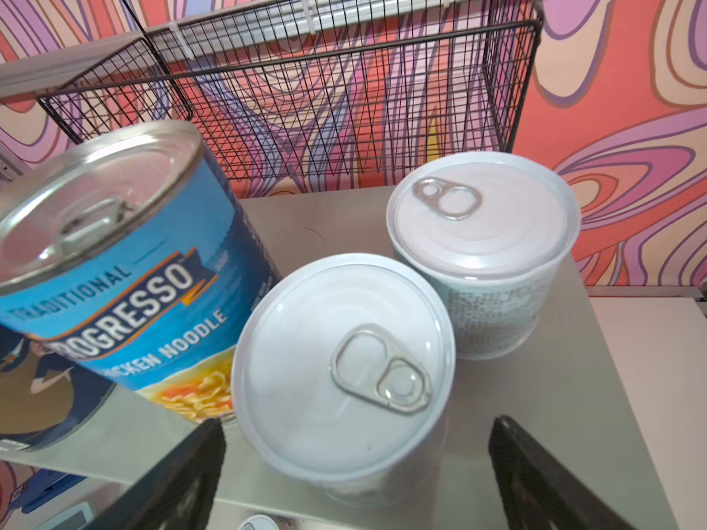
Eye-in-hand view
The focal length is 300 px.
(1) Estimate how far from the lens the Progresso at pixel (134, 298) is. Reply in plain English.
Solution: It's roughly 8.9 cm from the lens.
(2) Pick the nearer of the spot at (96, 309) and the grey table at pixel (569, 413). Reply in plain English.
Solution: The spot at (96, 309).
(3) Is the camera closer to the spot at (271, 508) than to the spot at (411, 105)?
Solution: yep
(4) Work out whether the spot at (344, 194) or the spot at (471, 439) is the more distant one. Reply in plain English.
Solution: My answer is the spot at (344, 194).
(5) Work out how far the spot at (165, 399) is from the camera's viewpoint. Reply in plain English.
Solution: It's roughly 12.6 cm from the lens.
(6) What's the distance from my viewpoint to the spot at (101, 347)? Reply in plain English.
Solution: The depth is 9.5 cm.
